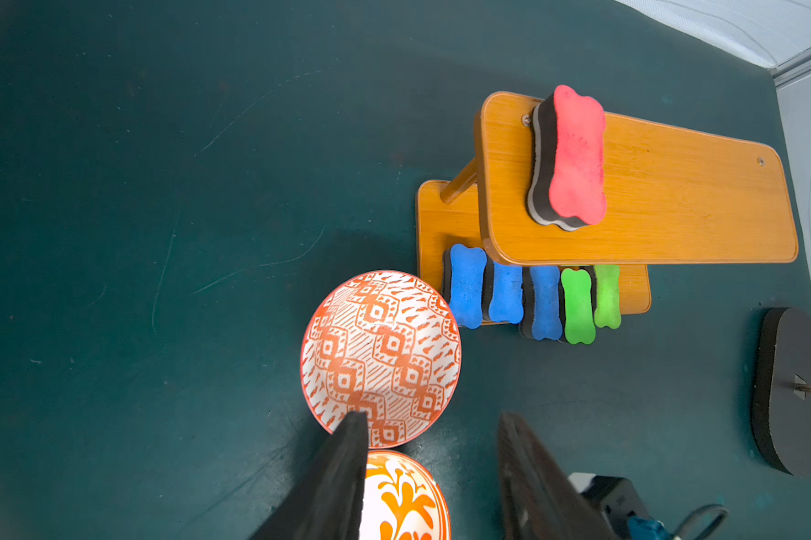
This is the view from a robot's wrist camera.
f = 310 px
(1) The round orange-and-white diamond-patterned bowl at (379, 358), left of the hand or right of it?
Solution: left
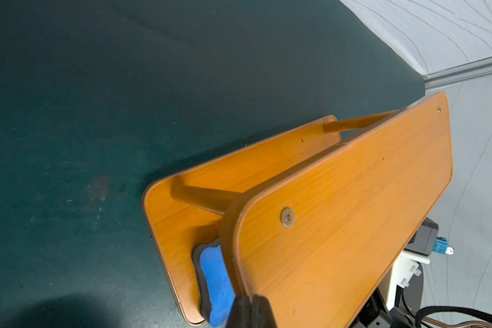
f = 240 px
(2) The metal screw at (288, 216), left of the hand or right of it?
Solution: right
